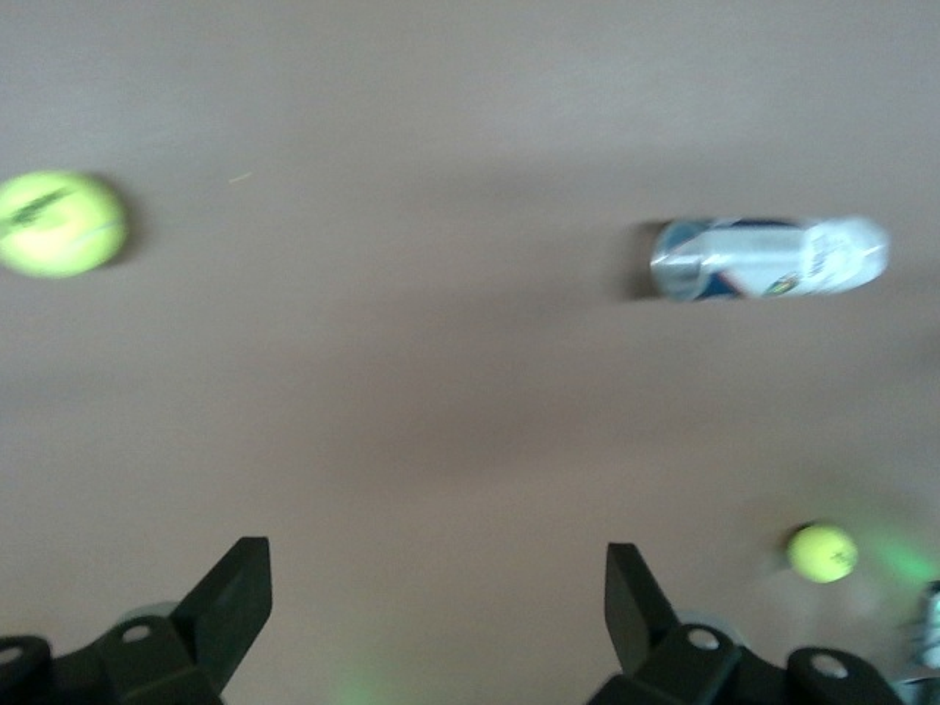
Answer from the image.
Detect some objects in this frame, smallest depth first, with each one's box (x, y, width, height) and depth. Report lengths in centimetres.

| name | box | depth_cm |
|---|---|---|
| yellow tennis ball | [0, 172, 126, 106] | 36.7 |
| clear plastic bottle | [651, 217, 239, 84] | 51.2 |
| yellow tennis ball | [787, 523, 71, 60] | 71.0 |

